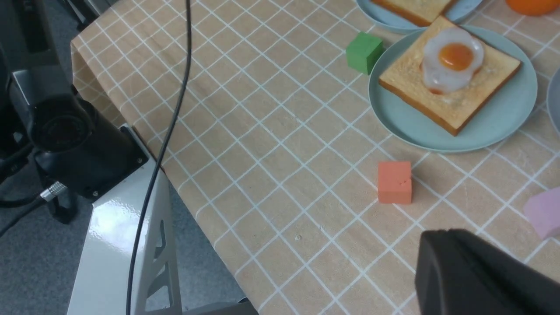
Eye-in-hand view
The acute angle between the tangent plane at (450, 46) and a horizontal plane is 3°.
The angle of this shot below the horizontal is 57°.
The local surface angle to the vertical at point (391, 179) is 89°.
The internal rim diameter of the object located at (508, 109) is 18 centimeters.
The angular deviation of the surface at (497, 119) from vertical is 80°.
